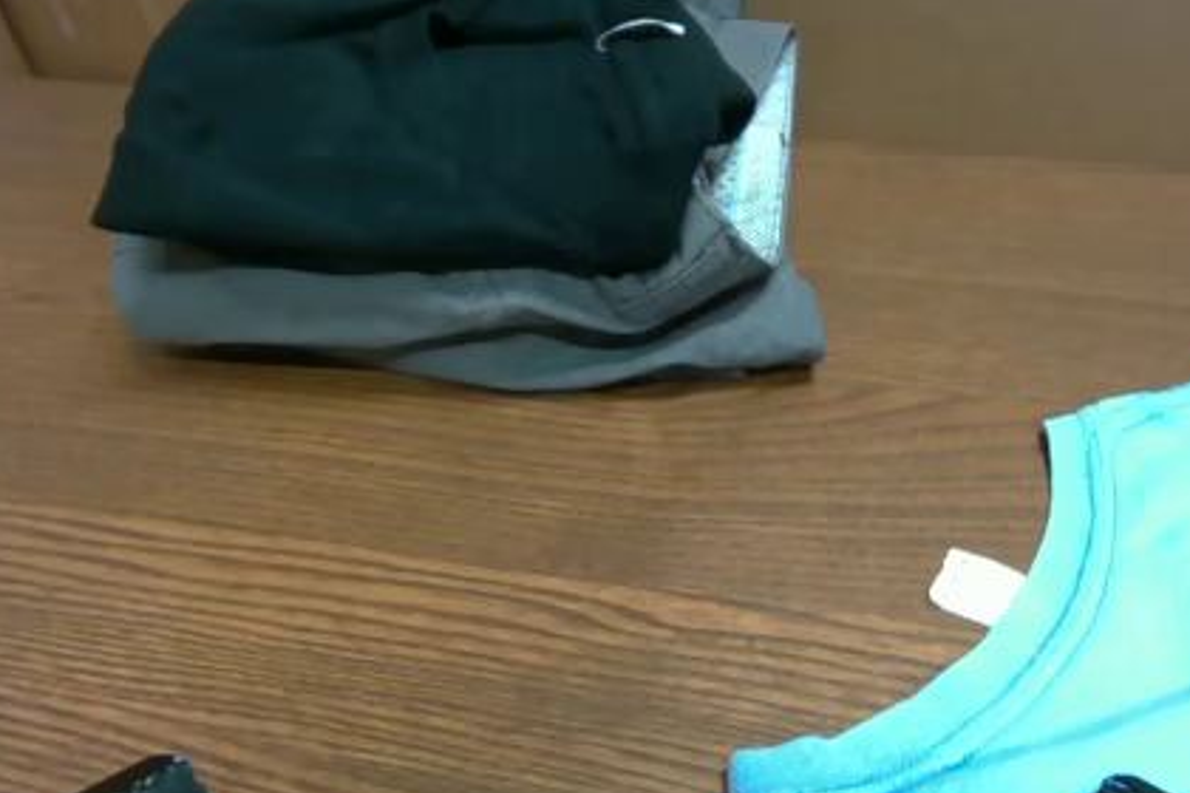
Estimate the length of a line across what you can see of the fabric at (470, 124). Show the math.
True span ≈ 21.7 cm
Edge pixels: (126, 124), (743, 124)
Span in pixels = 743 - 126 = 617 px
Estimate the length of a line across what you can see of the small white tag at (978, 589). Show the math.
True span ≈ 2.2 cm
Edge pixels: (942, 571), (1010, 605)
Span in pixels = sqrt((1010 - 942)^2 + (605 - 571)^2) = 76 px
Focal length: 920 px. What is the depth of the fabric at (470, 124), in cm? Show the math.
Distance = focal length * true span / span in pixels = 920 * 21.7 / 617 = 32.4 cm
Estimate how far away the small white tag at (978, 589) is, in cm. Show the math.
Distance = focal length * true span / span in pixels = 920 * 2.2 / 76 = 26.6 cm
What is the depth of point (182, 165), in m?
0.309
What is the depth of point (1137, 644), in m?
0.265
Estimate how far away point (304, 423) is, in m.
0.338
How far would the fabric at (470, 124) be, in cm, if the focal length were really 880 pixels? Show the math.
Distance = focal length * true span / span in pixels = 880 * 21.7 / 617 = 30.9 cm
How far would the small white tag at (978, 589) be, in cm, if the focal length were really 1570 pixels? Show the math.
Distance = focal length * true span / span in pixels = 1570 * 2.2 / 76 = 45.4 cm
